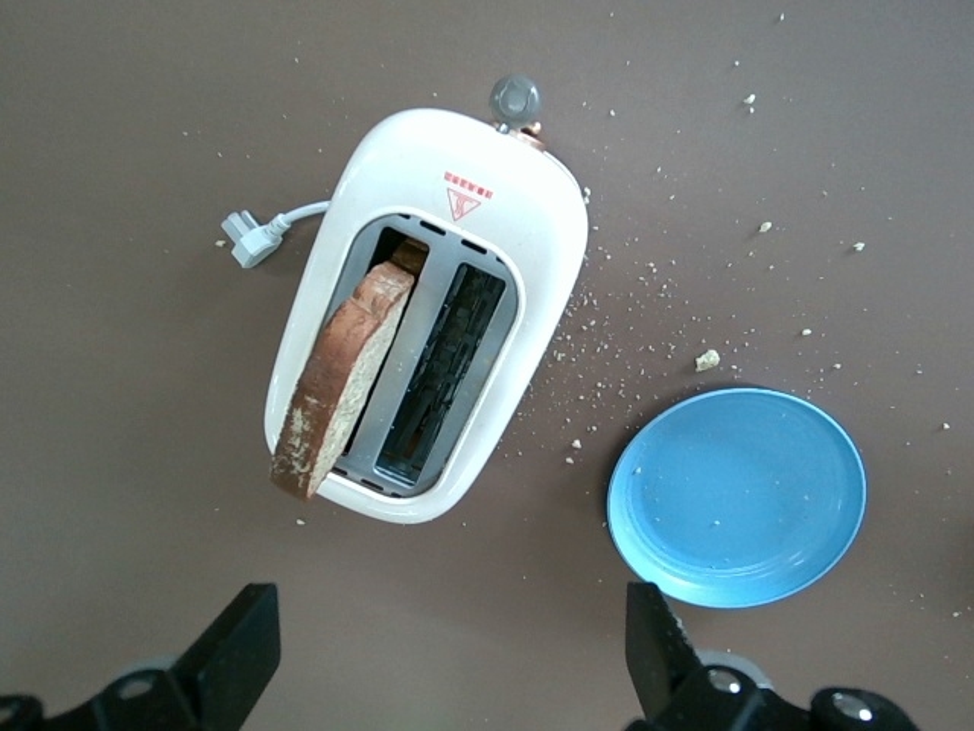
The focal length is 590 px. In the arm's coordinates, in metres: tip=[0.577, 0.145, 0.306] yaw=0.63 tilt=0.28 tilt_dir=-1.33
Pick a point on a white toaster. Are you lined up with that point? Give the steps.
White toaster: at (501, 181)
Going straight down, the gripper lands at: (502, 391)
Offset right in the image ≈ 0.001 m
Offset up in the image ≈ 0.105 m
Image right, in the arm's axes = (cos(yaw), sin(yaw)) = (cos(0.63), sin(0.63)) = (0.808, 0.589)
Image up, in the arm's axes = (-sin(yaw), cos(yaw)) = (-0.589, 0.808)
Move = offset right * image right + offset up * image up = 0.001 * (0.808, 0.589) + 0.105 * (-0.589, 0.808) = (-0.061, 0.085) m
Target = tip + move = (0.577, 0.145) + (-0.061, 0.085) = (0.516, 0.230) m
Length of the move = sqrt((-0.061)^2 + 0.085^2) = 0.105 m
Lined up (within 0.02 m)? 0.105 >= 0.02, so no
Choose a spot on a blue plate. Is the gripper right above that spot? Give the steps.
Blue plate: at (738, 494)
Going straight down, the gripper lands at: (502, 391)
Offset right in the image ≈ 0.178 m
Offset up in the image ≈ -0.148 m
Image right, in the arm's axes = (cos(yaw), sin(yaw)) = (cos(0.63), sin(0.63)) = (0.808, 0.589)
Image up, in the arm's axes = (-sin(yaw), cos(yaw)) = (-0.589, 0.808)
Move = offset right * image right + offset up * image up = 0.178 * (0.808, 0.589) + (-0.148) * (-0.589, 0.808) = (0.231, -0.015) m
Target = tip + move = (0.577, 0.145) + (0.231, -0.015) = (0.808, 0.130) m
Length of the move = sqrt(0.231^2 + (-0.015)^2) = 0.231 m
Lined up (within 0.02 m)? 0.231 >= 0.02, so no
